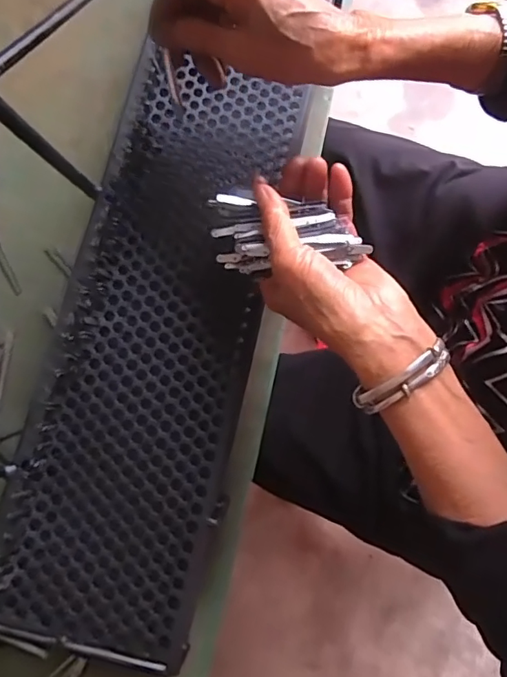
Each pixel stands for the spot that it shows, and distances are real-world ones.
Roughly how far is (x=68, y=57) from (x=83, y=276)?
0.242 meters

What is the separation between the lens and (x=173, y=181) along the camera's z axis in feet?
1.243

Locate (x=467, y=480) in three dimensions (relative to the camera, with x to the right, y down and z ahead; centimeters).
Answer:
(11.7, 7.4, 28.1)

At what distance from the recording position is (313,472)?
19.73 inches

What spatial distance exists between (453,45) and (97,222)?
284 millimetres

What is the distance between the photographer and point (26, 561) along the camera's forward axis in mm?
383

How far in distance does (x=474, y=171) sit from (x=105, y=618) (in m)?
0.487

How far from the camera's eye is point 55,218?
0.447 meters

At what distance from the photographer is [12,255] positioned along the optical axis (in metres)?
0.456

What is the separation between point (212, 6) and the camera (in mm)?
268

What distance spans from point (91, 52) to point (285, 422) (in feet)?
1.330

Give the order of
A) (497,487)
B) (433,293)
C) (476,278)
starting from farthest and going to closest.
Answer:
(433,293)
(476,278)
(497,487)

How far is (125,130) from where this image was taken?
38.6 cm

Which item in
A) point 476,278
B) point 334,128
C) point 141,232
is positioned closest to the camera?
point 141,232

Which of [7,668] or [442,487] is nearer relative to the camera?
[442,487]

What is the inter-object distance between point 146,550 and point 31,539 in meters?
0.079

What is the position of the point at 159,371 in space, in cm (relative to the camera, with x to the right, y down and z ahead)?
(-6.7, 2.0, 37.7)

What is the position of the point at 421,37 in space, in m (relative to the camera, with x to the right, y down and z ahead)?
(0.109, -0.196, 0.290)

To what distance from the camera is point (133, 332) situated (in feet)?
1.240

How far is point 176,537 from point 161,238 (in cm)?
21.1

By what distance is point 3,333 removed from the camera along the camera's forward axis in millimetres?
456

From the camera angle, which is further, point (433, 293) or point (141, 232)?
point (433, 293)
